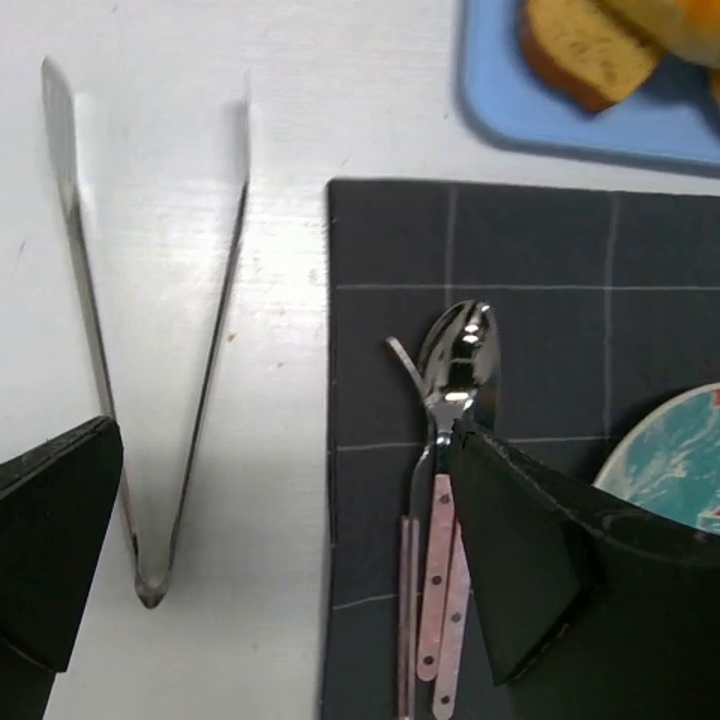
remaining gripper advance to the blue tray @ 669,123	25 centimeters.
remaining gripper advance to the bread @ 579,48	25 centimeters.
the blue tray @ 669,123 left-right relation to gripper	Right.
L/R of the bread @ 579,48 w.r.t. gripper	Right.
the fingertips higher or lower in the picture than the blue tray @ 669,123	Lower.
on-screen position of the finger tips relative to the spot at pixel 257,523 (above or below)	Above.
